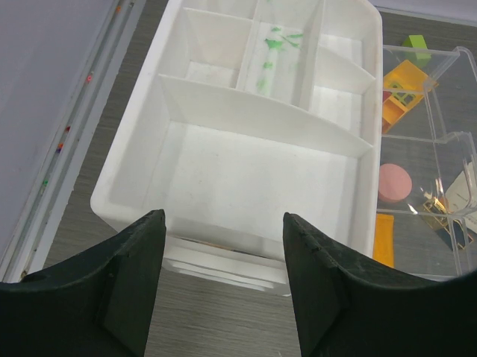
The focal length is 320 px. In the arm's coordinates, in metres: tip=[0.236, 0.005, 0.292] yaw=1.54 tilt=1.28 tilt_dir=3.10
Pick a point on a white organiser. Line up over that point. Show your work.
White organiser: at (247, 144)
Going straight down, the gripper lands at: (221, 235)
Offset right in the image ≈ 0.020 m
Offset up in the image ≈ 0.083 m
Image right, in the arm's axes = (cos(yaw), sin(yaw)) = (cos(1.54), sin(1.54)) = (0.031, 1.000)
Image up, in the arm's axes = (-sin(yaw), cos(yaw)) = (-1.000, 0.031)
Move = offset right * image right + offset up * image up = 0.020 * (0.031, 1.000) + 0.083 * (-1.000, 0.031) = (-0.082, 0.023) m
Target = tip + move = (0.236, 0.005) + (-0.082, 0.023) = (0.154, 0.028) m
Distance to move = sqrt((-0.082)^2 + 0.023^2) = 0.085 m
Lined up before the move (within 0.02 m)? 0.085 >= 0.02, so no
